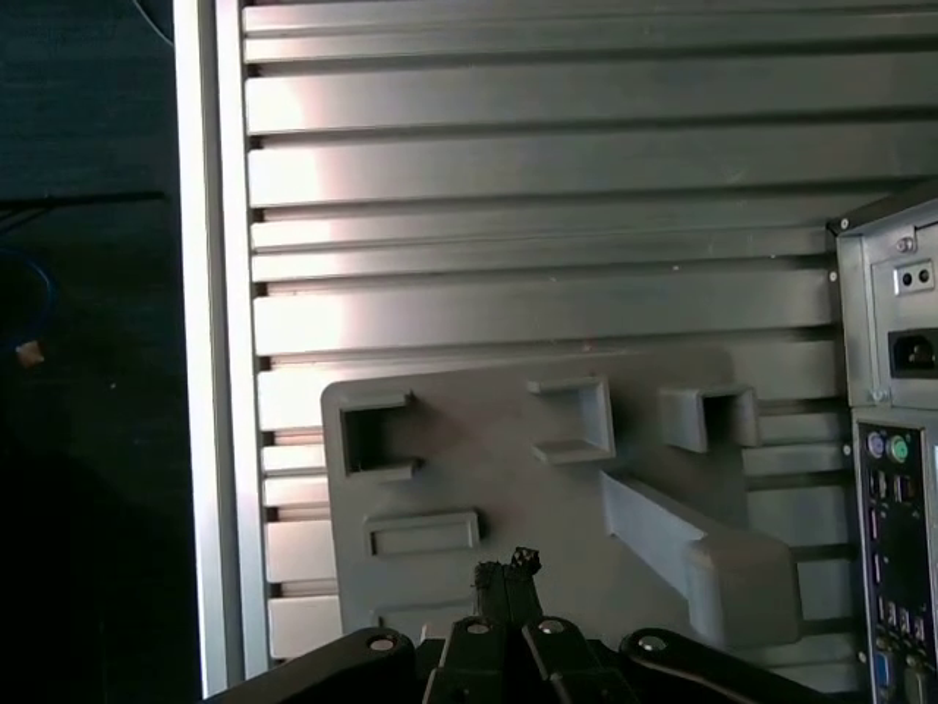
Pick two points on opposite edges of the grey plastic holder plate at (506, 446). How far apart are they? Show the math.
Physical size ≈ 21.6 cm
Opposite edges: (332, 524), (744, 486)
Size in the image = √((744 - 332)² + (524 - 486)²) = 414 px
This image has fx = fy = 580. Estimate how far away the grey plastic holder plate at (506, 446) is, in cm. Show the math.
Depth = focal length × physical size / size in the image = 580 × 21.6 / 414 = 30.3 cm
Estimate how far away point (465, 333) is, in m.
0.31
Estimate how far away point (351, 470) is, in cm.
26.4
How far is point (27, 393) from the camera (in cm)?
113.5
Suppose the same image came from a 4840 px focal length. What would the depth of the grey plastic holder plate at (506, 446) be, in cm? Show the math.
Depth = focal length × physical size / size in the image = 4840 × 21.6 / 414 = 252.5 cm
